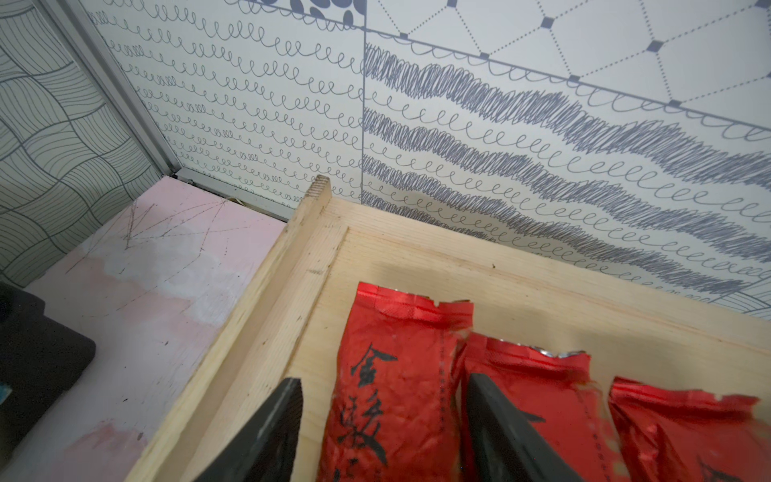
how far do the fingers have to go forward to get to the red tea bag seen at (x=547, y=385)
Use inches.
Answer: 0.3 inches
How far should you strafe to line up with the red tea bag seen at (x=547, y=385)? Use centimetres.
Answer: 6.4 centimetres right
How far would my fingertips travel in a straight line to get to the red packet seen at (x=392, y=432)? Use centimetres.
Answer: 1.3 centimetres
